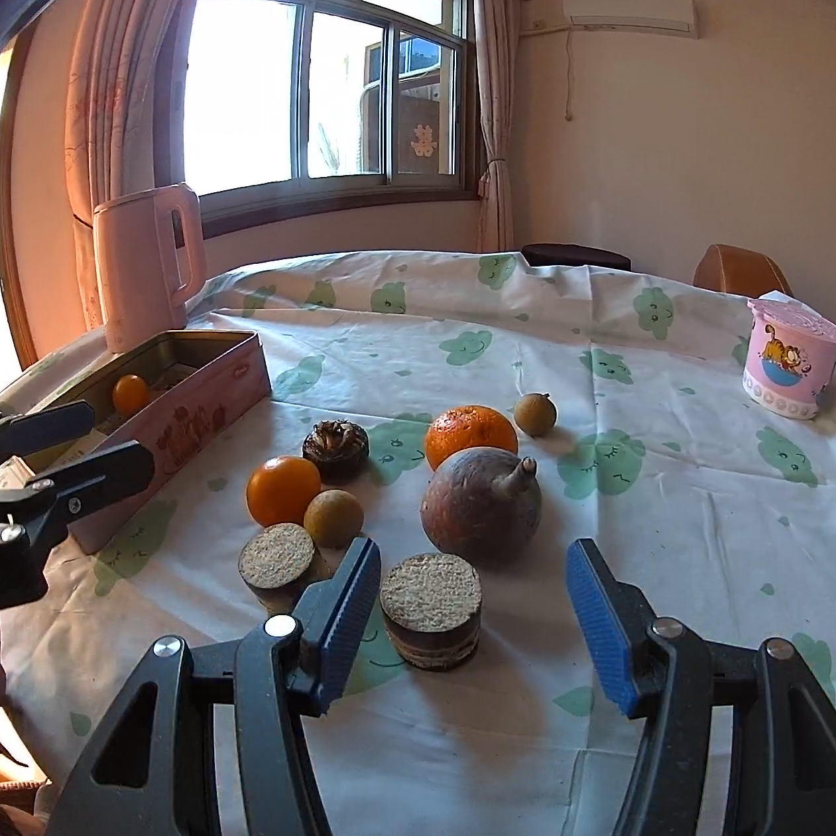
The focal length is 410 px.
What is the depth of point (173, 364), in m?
0.321
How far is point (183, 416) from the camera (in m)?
0.209
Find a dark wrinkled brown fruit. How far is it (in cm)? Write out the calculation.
Pixel: (482, 502)
Edge pixels: (427, 487), (538, 522)
Span in the image = sqrt((538 - 427)**2 + (522 - 487)**2) = 116 px
True span ~ 4.5 cm
Distance = focal length * true span / span in the image = 410 * 4.5 / 116 = 15.9 cm
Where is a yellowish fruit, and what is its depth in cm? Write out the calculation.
Pixel: (534, 412)
Edge pixels: (524, 395), (546, 433)
Span in the image = sqrt((546 - 524)**2 + (433 - 395)**2) = 44 px
True span ~ 2.6 cm
Distance = focal length * true span / span in the image = 410 * 2.6 / 44 = 24.2 cm
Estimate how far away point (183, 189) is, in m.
0.343
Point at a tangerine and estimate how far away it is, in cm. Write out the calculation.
Pixel: (464, 427)
Edge pixels: (424, 442), (512, 425)
Span in the image = sqrt((512 - 424)**2 + (442 - 425)**2) = 90 px
True span ~ 4.4 cm
Distance = focal length * true span / span in the image = 410 * 4.4 / 90 = 20.0 cm
